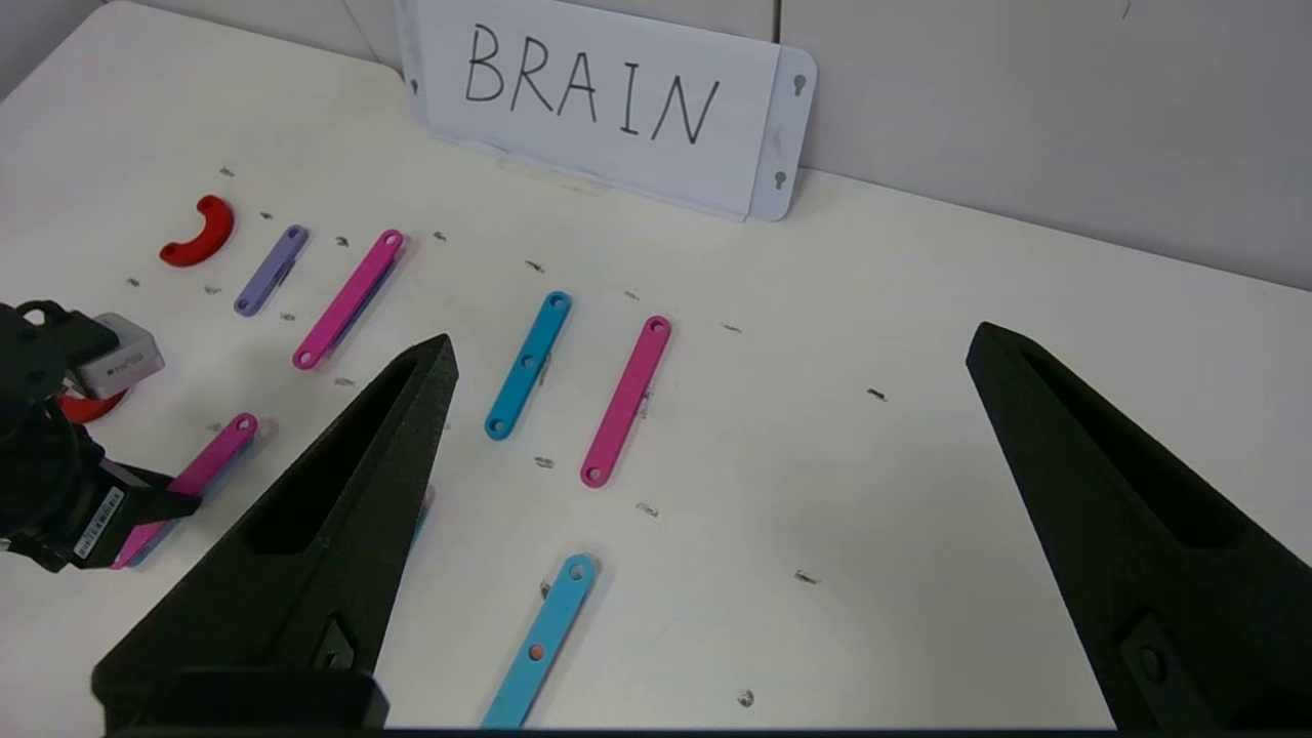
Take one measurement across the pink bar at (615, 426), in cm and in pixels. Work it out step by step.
Physical span ≈ 12.8 cm
Opposite edges: (589, 486), (663, 317)
Span in pixels = √((663 - 589)² + (486 - 317)²) = 184 px
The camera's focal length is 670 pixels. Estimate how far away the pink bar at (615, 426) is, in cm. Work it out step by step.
Depth = focal length × physical span / span in pixels = 670 × 12.8 / 184 = 46.6 cm
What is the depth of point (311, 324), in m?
0.52
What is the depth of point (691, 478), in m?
0.43
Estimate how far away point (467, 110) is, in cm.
55.6
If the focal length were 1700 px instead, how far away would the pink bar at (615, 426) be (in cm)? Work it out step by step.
Depth = focal length × physical span / span in pixels = 1700 × 12.8 / 184 = 118.3 cm
